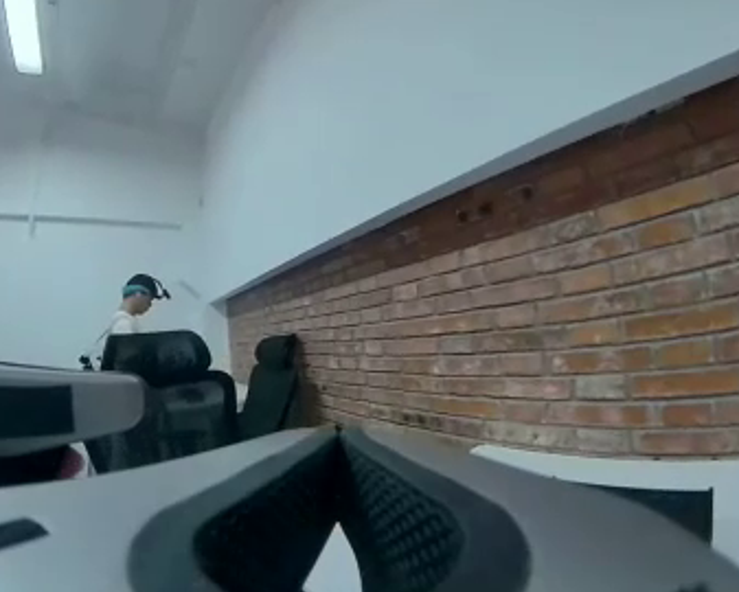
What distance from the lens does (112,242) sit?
2.23 meters

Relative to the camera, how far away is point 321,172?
118.8cm

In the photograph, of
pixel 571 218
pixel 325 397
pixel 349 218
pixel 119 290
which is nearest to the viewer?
pixel 571 218

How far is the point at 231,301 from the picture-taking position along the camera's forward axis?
2.52 meters

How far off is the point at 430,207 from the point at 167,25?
88.79 inches

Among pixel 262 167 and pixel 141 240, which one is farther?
pixel 141 240

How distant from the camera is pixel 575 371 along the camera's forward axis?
2.229 feet

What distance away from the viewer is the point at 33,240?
1.82m

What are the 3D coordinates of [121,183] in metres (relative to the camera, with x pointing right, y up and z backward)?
(-2.124, 0.949, -2.297)

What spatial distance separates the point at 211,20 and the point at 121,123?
143.8 centimetres

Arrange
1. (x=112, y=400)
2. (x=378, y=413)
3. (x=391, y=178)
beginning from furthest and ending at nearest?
(x=378, y=413) > (x=391, y=178) > (x=112, y=400)

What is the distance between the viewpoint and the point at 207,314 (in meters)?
2.59

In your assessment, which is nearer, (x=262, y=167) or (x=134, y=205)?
(x=262, y=167)

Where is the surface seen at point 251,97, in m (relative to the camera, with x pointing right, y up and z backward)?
(-0.741, 1.262, -1.807)

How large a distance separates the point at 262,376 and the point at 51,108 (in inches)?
119.04

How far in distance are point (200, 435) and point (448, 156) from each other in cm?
109.4

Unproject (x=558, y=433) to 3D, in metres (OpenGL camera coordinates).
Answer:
(0.441, -0.323, -0.707)

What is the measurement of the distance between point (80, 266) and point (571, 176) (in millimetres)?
3059

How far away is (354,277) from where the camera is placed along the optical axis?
4.213 feet

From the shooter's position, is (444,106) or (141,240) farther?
(141,240)

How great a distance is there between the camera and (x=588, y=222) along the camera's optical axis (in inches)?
25.46

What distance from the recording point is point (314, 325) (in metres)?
1.52

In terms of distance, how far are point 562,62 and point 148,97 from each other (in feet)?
10.07
